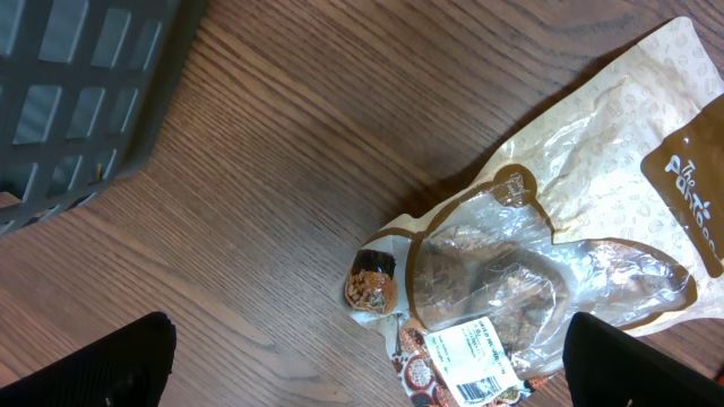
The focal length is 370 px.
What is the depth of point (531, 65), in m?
0.197
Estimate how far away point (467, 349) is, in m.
0.208
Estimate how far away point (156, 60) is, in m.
0.197
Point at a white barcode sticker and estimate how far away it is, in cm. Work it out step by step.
Location: (473, 365)
Edges: (443, 376), (502, 347)
Size in the image = sqrt((502 - 443)**2 + (376 - 347)**2) = 66 px
True size ~ 3.8 cm
Depth = focal length * true size / size in the image = 370 * 3.8 / 66 = 21.3 cm
